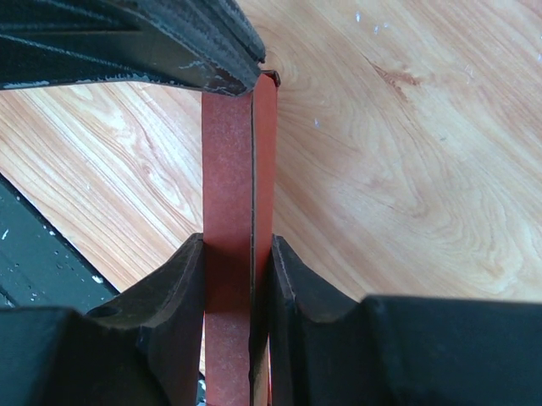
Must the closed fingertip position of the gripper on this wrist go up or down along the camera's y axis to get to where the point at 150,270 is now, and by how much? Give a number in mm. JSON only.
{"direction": "down", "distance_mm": 25}

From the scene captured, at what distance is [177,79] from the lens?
0.085 meters

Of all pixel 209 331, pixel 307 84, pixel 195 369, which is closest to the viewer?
pixel 195 369

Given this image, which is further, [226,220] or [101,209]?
[101,209]

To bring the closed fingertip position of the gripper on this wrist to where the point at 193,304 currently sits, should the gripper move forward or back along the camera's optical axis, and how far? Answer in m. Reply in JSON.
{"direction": "back", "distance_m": 0.047}

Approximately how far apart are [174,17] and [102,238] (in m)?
0.192

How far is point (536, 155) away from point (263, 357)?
160 millimetres

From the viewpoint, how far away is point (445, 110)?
18.6 centimetres

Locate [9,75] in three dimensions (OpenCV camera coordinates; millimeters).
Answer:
(-58, -28, 74)

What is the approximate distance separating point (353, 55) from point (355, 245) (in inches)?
3.91

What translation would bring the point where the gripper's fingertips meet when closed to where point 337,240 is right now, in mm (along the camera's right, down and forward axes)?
(57, 4, 57)

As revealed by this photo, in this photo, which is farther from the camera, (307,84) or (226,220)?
(307,84)

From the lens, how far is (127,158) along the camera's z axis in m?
0.208

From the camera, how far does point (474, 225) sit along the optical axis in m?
0.196

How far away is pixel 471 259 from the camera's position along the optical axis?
20.0cm

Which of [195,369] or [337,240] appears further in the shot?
[337,240]

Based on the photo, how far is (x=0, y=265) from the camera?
230mm

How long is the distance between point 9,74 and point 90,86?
142 millimetres

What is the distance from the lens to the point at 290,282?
0.094 m

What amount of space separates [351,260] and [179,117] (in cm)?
12.4

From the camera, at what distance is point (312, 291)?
0.289 feet

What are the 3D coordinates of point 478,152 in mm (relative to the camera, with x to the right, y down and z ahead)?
(101, -25, 189)

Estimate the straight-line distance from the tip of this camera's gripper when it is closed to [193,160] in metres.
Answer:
0.074

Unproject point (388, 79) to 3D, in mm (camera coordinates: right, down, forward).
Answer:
(58, -61, 186)

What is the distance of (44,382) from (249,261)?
0.096m

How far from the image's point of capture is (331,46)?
185 millimetres

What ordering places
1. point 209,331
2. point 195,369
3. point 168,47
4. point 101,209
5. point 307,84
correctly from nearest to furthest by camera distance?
point 168,47, point 195,369, point 209,331, point 307,84, point 101,209
